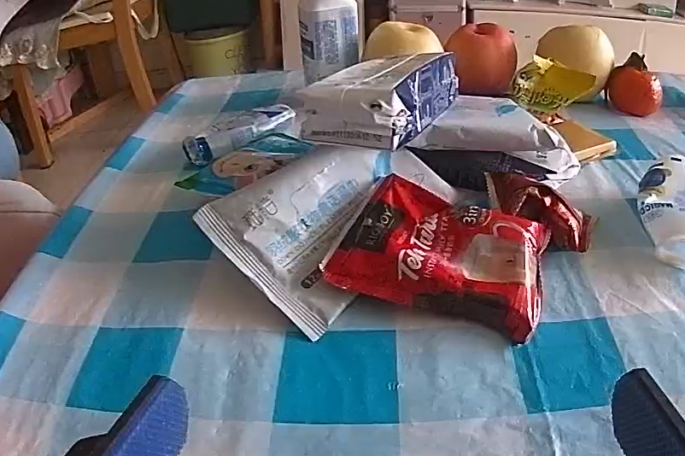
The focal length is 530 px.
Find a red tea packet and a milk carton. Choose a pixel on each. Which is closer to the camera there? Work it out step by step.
Red tea packet: pixel (444, 265), depth ≈ 26.9 cm
Milk carton: pixel (384, 98), depth ≈ 24.1 cm
Depths: 24.1 < 26.9
Closer: milk carton
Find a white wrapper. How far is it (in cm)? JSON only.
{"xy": [282, 230], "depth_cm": 28.0}
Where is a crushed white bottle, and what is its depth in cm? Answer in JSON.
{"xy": [679, 209], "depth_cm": 29.5}
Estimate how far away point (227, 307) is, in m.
0.27
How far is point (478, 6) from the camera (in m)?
1.39
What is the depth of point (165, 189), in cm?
36.9
